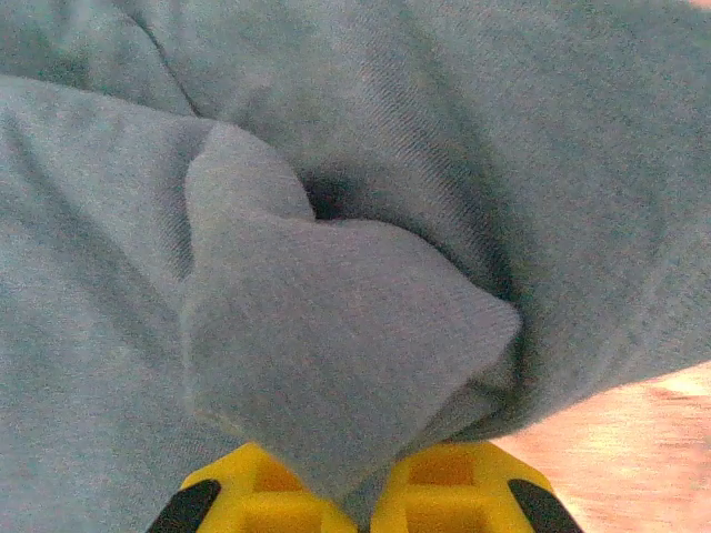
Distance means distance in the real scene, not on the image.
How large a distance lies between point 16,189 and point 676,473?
0.259 meters

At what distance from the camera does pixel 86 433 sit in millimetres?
132

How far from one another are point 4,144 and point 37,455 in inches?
3.74

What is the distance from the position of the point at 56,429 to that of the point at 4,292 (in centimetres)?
4.4

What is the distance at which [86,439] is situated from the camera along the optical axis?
132 millimetres

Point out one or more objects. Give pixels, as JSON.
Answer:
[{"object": "teal-blue shirt", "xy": [333, 333]}]

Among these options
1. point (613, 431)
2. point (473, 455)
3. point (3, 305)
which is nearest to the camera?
point (473, 455)

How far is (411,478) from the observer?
0.230 feet

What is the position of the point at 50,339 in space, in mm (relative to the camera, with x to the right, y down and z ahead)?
(-95, 22, 133)

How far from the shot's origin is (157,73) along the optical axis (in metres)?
0.145

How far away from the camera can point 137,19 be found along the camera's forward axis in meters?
0.144

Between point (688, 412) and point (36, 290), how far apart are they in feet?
0.789

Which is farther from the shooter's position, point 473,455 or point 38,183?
point 38,183

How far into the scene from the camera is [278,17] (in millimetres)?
134

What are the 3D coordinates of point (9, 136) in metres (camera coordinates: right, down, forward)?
(-0.105, -0.040, 0.130)

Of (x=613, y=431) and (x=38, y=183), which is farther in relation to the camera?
(x=613, y=431)

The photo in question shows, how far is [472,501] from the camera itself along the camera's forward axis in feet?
0.192

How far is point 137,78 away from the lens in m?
0.144
